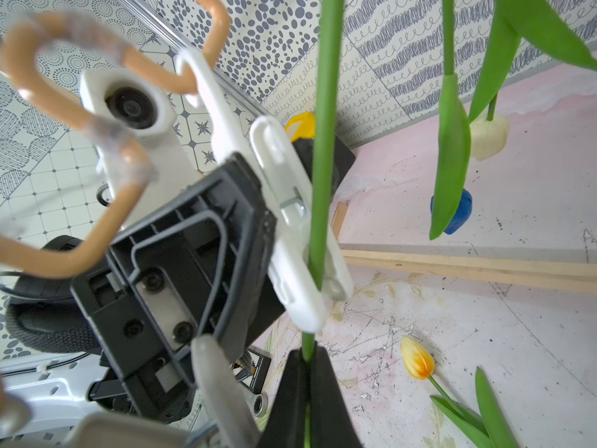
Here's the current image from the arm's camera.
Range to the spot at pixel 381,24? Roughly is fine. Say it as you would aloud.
four hundred fifty-five millimetres
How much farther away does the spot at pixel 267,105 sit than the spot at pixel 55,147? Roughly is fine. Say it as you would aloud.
two hundred twenty-four millimetres
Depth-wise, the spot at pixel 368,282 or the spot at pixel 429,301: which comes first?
the spot at pixel 429,301
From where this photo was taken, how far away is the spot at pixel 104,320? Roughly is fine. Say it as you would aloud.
one hundred four millimetres
